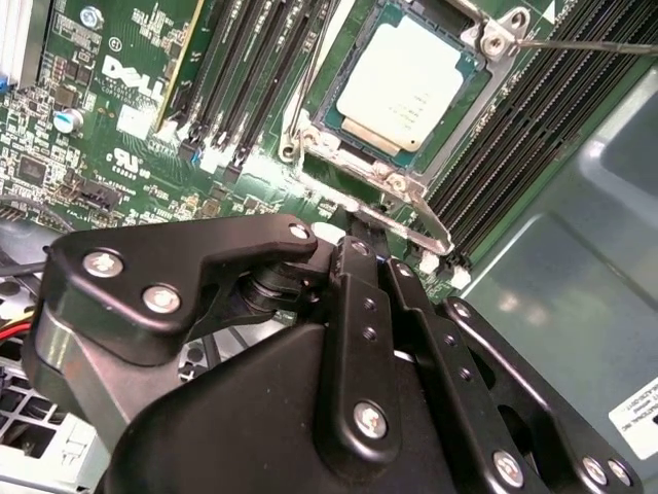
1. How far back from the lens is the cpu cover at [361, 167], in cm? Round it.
19
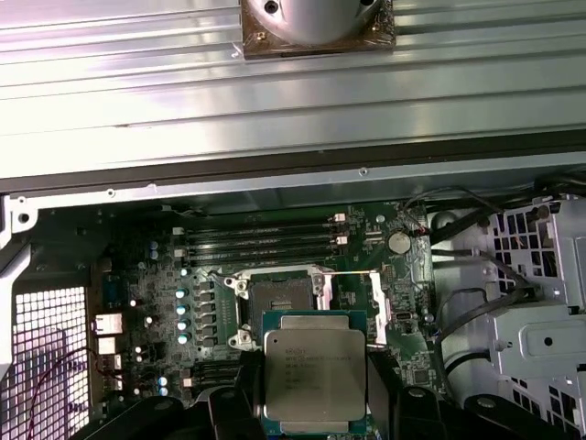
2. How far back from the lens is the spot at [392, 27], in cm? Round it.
37
